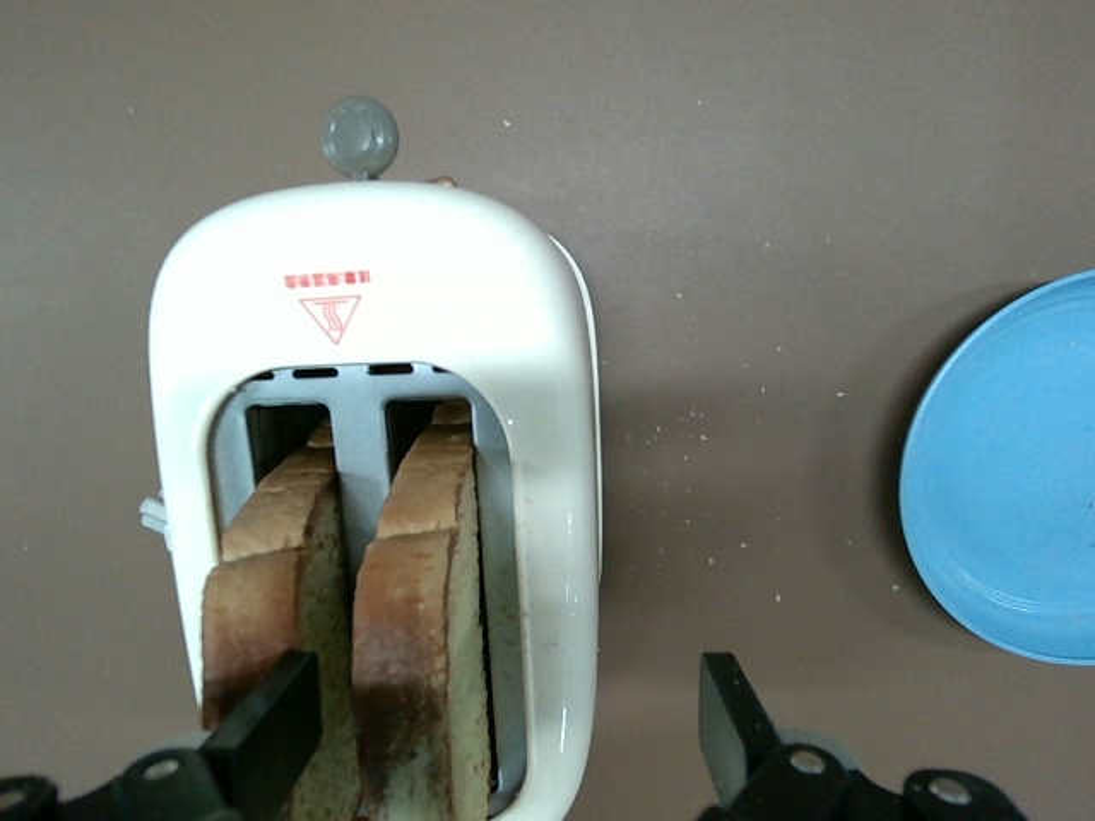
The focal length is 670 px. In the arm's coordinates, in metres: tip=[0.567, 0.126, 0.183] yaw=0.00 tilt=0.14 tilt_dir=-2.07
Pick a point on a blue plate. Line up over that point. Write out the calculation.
Blue plate: at (998, 466)
Where the gripper would land: (525, 606)
Gap right in the image ≈ 0.225 m
Gap up in the image ≈ -0.003 m
Image right, in the arm's axes = (cos(yaw), sin(yaw)) = (cos(0.00), sin(0.00)) = (1.000, 0.000)
Image up, in the arm's axes = (-sin(yaw), cos(yaw)) = (0.000, 1.000)
Move = gap right * image right + gap up * image up = 0.225 * (1.000, 0.000) + (-0.003) * (0.000, 1.000) = (0.225, -0.003) m
New position = tip + move = (0.567, 0.126) + (0.225, -0.003) = (0.792, 0.123) m
Length of the move = sqrt(0.225^2 + (-0.003)^2) = 0.225 m
Lined up already (within 0.02 m)? 0.225 >= 0.02, so no
